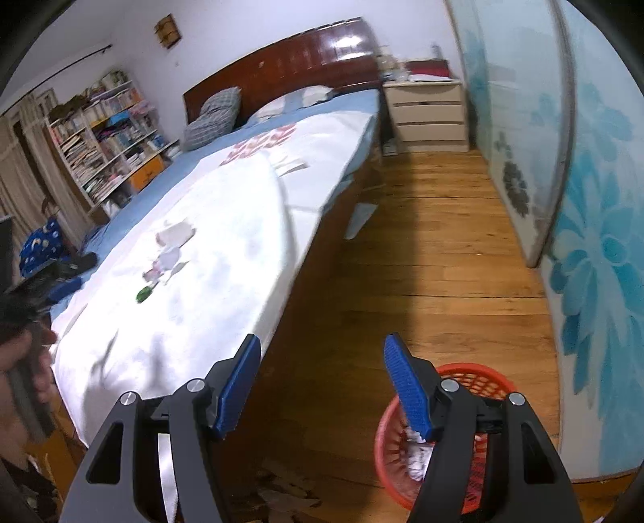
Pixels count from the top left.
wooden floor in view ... yes
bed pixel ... [314, 237]
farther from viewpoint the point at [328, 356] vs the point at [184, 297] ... point at [328, 356]
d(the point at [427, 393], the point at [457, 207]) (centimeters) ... 117
